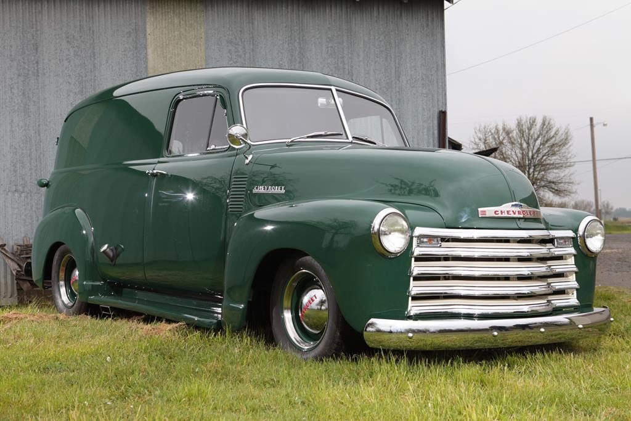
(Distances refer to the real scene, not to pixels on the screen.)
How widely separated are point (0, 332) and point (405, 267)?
12.0 feet

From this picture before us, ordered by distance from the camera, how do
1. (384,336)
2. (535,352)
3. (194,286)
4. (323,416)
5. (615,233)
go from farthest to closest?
(615,233) > (194,286) > (535,352) > (384,336) > (323,416)

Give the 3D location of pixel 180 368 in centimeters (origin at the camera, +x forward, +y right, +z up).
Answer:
(455, -81, -95)

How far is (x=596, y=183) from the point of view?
144 ft

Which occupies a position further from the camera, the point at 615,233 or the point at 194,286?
the point at 615,233

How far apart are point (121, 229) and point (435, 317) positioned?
3410 mm

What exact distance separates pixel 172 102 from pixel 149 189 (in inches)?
30.7

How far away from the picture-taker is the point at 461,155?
5.10 metres

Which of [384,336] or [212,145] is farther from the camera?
[212,145]

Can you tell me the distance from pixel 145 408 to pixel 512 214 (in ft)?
8.15

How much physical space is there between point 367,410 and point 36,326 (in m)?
3.94

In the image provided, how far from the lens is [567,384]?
159 inches

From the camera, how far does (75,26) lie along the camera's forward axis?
11.3 metres

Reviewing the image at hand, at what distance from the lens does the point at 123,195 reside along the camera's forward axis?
6754 millimetres

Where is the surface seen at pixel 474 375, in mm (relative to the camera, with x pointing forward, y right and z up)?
(4188, 883, -912)

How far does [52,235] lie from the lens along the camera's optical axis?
7766mm

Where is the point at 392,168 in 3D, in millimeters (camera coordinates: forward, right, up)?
(4852, 497, 269)

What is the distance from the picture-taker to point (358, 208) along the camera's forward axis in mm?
4484

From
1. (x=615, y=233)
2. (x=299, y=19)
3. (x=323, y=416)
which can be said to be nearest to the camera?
(x=323, y=416)

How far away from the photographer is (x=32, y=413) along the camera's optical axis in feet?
12.1

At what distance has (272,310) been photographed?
508cm

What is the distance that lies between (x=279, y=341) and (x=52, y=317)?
10.2 ft
